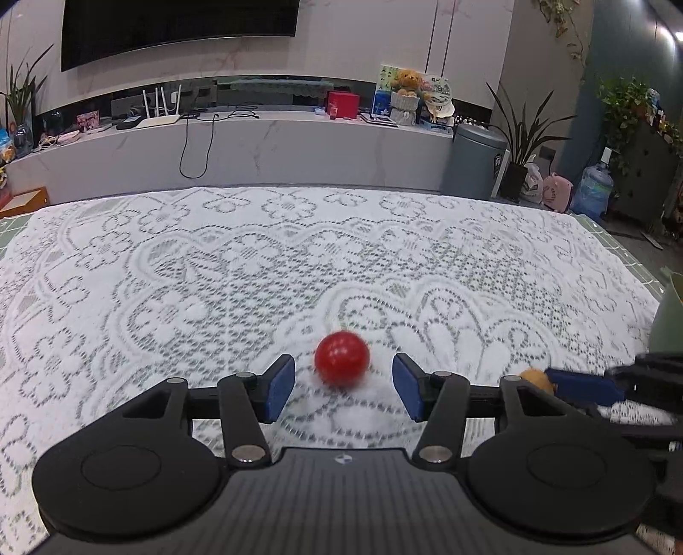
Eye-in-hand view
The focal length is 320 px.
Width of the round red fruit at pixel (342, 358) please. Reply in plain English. I'd estimate 0.03 m.
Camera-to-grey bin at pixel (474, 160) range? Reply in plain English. Its depth is about 1.26 m.
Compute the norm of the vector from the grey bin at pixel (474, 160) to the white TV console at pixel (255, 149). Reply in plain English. Best guess: 0.97 m.
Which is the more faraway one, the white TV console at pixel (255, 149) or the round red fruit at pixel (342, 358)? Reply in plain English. It would be the white TV console.
